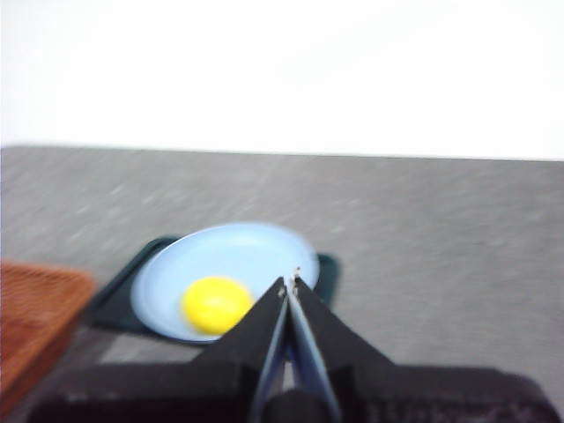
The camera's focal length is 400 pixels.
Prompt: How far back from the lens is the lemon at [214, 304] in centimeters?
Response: 37.3 cm

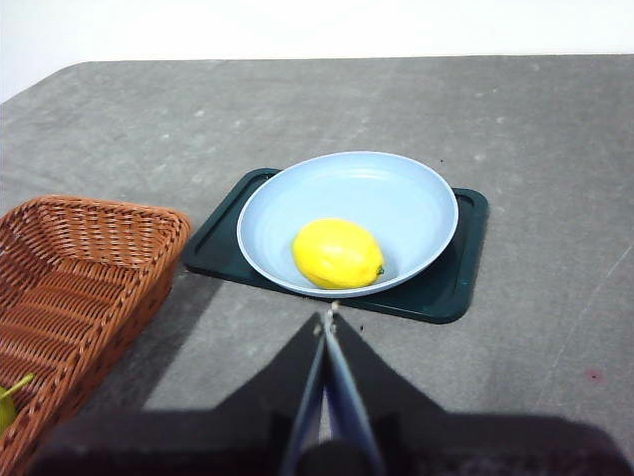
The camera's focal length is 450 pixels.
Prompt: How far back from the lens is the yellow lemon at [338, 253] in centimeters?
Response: 33.7 cm

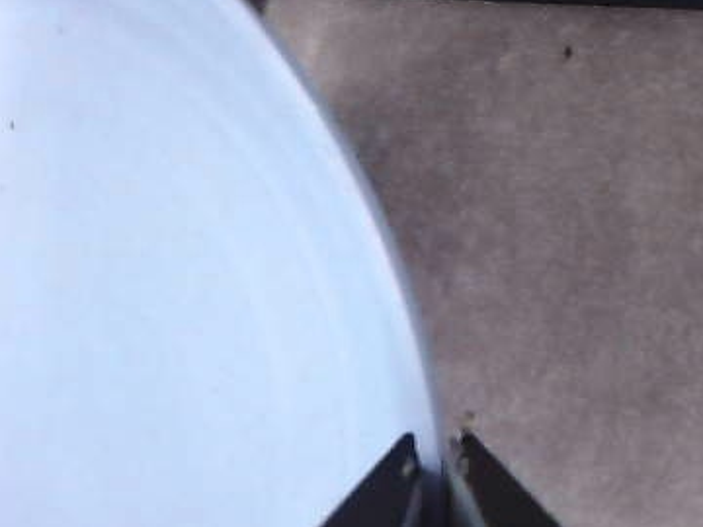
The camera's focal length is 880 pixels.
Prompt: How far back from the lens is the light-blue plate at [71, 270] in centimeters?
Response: 18.6 cm

